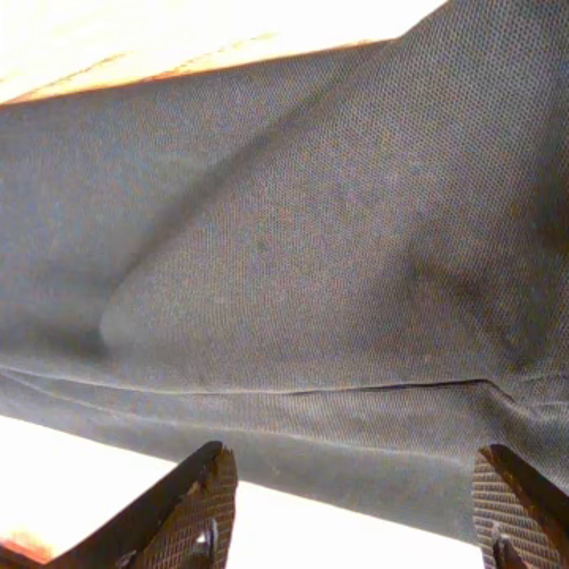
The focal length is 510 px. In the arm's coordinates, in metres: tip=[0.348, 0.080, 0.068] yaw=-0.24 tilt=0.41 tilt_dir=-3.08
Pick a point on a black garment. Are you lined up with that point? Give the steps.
Black garment: at (386, 255)
Spot straight below the gripper: (439, 299)
Error right in the picture ≈ -0.017 m
Error up in the picture ≈ 0.008 m
Picture right, in the arm's axes = (cos(yaw), sin(yaw)) = (cos(-0.24), sin(-0.24)) = (0.971, -0.238)
Picture up, in the arm's axes = (-sin(yaw), cos(yaw)) = (0.238, 0.971)
Move = error right · picture right + error up · picture up = -0.017 · (0.971, -0.238) + 0.008 · (0.238, 0.971) = (-0.015, 0.012) m
New position = tip + move = (0.348, 0.080) + (-0.015, 0.012) = (0.333, 0.092) m
Length of the move = √((-0.015)² + 0.012²) = 0.019 m
Lined up (within 0.02 m)? 0.019 < 0.02, so yes
